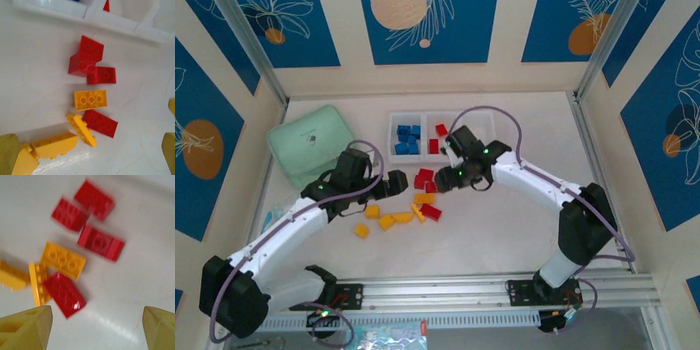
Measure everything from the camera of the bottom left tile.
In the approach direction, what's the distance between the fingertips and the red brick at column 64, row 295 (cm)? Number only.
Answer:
9
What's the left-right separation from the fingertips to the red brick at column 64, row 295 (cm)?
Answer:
5 left
